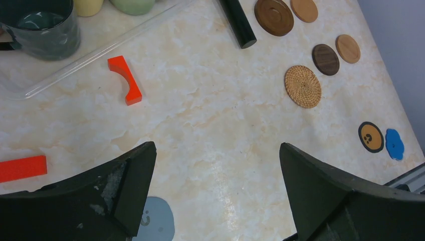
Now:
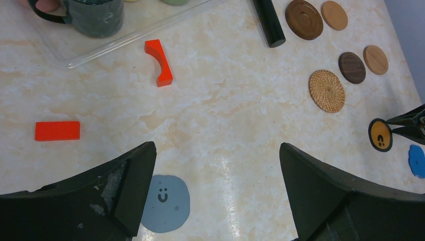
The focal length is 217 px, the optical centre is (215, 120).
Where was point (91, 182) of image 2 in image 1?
on the gripper
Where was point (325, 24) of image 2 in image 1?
[295, 18]
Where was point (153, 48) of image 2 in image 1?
[116, 66]
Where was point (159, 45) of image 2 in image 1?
[123, 61]
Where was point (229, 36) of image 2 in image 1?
[198, 42]
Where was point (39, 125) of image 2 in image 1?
[0, 166]
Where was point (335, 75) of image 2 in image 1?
[310, 69]
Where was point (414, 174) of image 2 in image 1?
[392, 157]
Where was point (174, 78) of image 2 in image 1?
[144, 93]
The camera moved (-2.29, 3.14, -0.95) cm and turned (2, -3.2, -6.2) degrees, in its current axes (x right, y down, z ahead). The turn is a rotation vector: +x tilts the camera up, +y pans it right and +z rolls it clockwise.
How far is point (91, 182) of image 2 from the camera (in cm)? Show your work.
Match in image 1: it moves with the camera, so can't triangulate
Depth ≈ 7.9 cm
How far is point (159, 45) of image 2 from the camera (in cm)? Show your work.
Match in image 1: (123, 61)
Lens distortion: small
Corrected for the turn = (123, 61) rotated by (-2, 3.2, 6.2) degrees = (144, 62)
Disparity in y = 62 - 45 = 17 px
Pixels from centre = 62 - 120 = -58 px
Depth = (focal length × move down - pixels from centre × move ahead) / disparity = (217 × 3.14 - (-58) × (-0.95)) / 17 = (681.38 - 55.1) / 17 = 626.28 / 17 = 36.8 cm
